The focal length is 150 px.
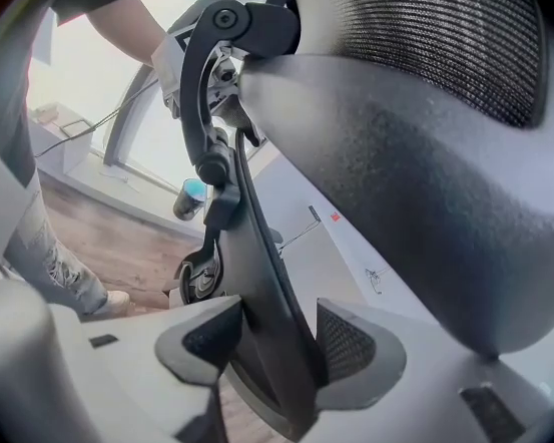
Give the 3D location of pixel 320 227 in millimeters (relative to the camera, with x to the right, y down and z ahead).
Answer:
(318, 39, 1088)

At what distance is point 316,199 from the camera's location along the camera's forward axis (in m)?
1.15

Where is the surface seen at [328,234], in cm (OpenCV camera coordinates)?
(35.5, 8.6, 101.3)

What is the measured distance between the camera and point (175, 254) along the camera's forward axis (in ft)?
3.24

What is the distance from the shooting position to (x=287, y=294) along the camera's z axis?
0.09m

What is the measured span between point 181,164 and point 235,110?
117.2 cm

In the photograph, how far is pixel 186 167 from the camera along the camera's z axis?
3.752 ft

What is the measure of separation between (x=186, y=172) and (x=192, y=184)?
0.33m

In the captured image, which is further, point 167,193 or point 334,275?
point 167,193

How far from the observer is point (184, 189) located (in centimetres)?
94.3

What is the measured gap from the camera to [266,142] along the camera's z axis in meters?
1.03

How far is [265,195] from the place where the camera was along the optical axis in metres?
1.10

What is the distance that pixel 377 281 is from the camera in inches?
39.28

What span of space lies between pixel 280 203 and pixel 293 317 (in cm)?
112.1

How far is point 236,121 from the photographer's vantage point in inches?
9.43

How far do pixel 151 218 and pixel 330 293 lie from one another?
1352 millimetres

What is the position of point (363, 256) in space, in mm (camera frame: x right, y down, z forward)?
(739, 293, 1168)

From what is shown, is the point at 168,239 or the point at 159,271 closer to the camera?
the point at 159,271

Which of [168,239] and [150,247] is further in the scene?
[168,239]

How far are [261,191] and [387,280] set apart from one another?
3.807ft

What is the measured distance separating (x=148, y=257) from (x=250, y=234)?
1.10 meters
